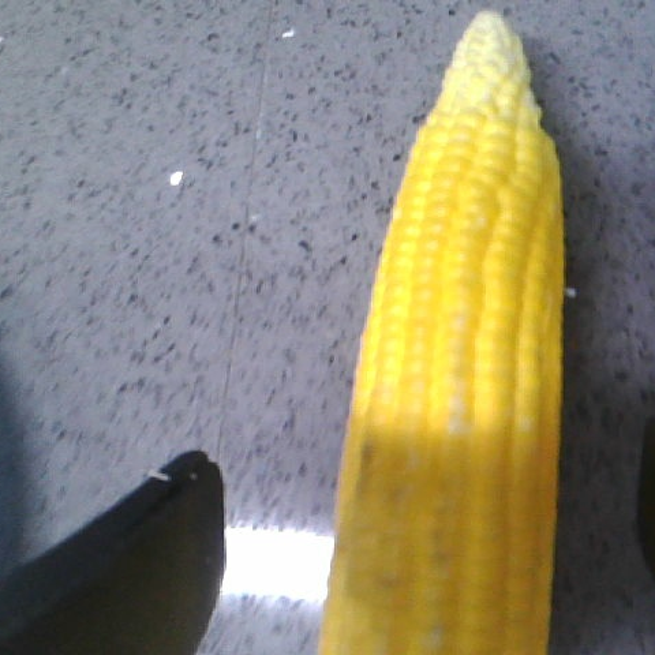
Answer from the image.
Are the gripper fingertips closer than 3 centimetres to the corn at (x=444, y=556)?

Yes

